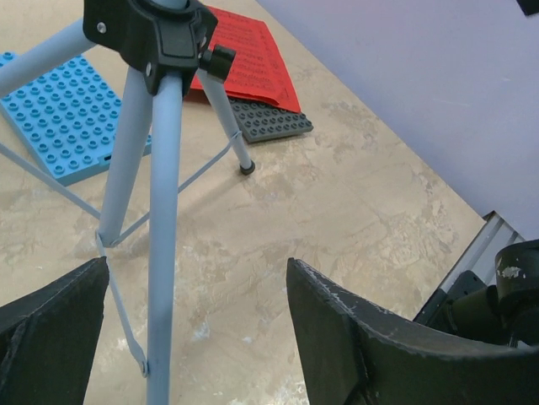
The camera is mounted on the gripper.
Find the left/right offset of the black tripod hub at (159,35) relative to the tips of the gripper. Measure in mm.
Left by 15 mm
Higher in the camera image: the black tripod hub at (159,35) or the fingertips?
The black tripod hub at (159,35)
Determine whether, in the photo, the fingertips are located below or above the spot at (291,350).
Above
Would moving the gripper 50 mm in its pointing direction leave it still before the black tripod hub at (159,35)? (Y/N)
Y
